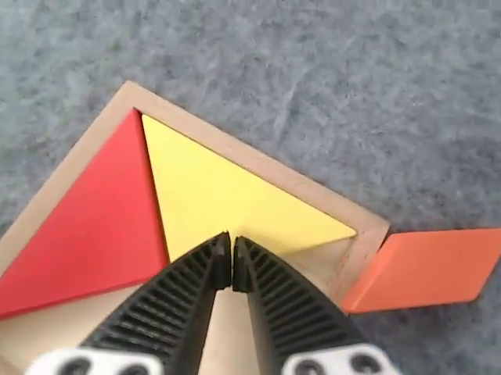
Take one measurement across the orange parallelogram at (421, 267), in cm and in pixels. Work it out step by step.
Real span ≈ 2.5 cm
Edges: (418, 232), (425, 305)
Span in the image = sqrt((425 - 418)^2 + (305 - 232)^2) = 73 px
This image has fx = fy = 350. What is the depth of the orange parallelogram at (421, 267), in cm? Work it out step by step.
Depth = focal length * real span / span in the image = 350 * 2.5 / 73 = 12.0 cm
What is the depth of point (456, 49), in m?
0.164
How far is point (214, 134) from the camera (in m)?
0.149
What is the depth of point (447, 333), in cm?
13.0
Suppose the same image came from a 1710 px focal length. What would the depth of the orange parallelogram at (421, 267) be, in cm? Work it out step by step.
Depth = focal length * real span / span in the image = 1710 * 2.5 / 73 = 58.6 cm
